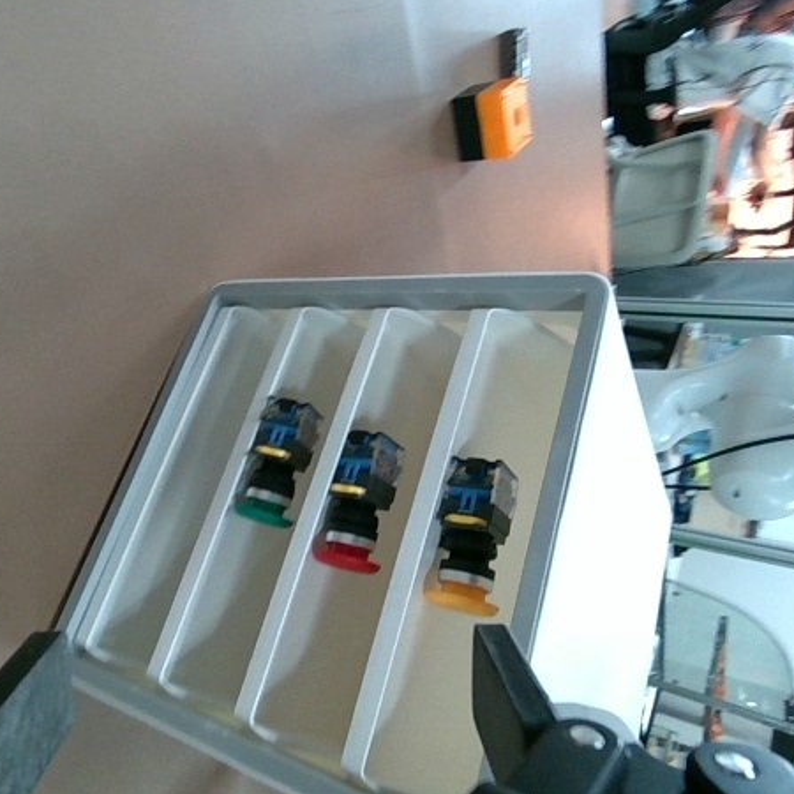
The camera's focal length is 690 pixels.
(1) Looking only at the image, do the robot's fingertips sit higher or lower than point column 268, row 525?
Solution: Lower
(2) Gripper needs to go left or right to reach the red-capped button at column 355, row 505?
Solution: Right
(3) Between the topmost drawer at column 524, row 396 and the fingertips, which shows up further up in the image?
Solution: The topmost drawer at column 524, row 396
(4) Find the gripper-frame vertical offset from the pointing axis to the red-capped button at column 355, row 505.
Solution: Down by 25 mm
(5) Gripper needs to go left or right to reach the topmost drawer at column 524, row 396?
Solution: Right
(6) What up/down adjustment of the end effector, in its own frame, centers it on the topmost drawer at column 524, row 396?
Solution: Up by 36 mm
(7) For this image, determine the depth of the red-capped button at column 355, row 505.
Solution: About 385 mm
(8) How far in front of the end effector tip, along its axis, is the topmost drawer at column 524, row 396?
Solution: About 227 mm
